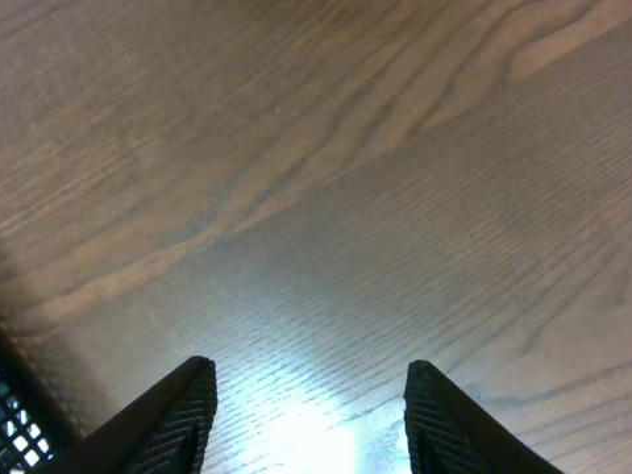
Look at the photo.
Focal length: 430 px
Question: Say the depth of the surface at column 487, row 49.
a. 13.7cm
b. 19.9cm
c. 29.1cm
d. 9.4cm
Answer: c

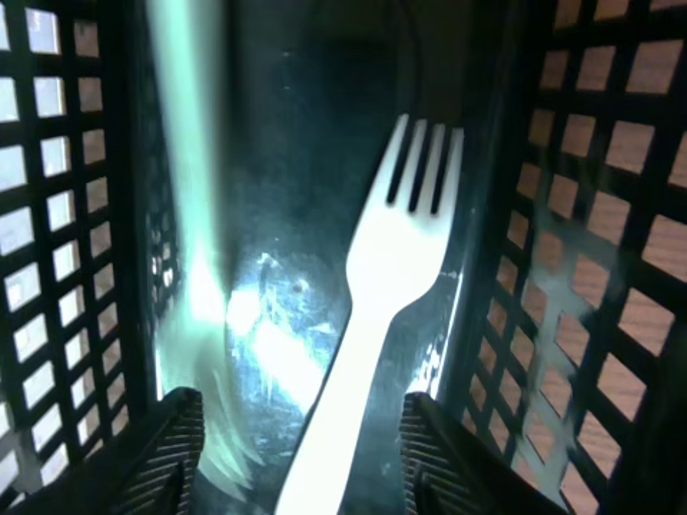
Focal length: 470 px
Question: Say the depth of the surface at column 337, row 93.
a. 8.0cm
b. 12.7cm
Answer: b

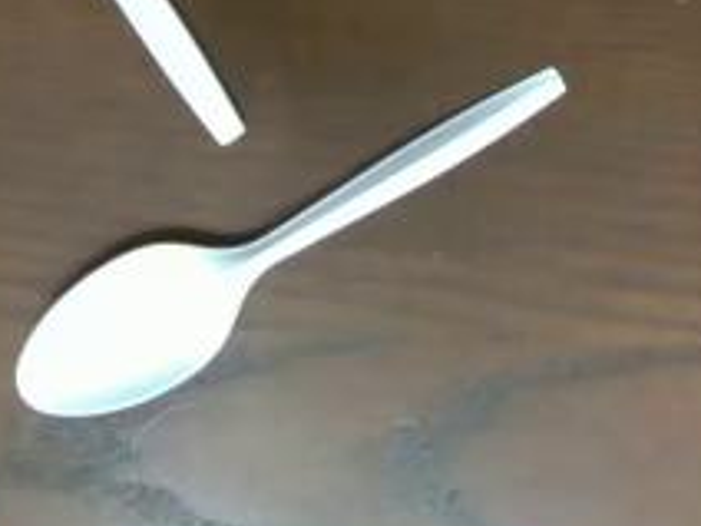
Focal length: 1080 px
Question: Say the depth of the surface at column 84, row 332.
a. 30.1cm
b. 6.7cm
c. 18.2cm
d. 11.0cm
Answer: a

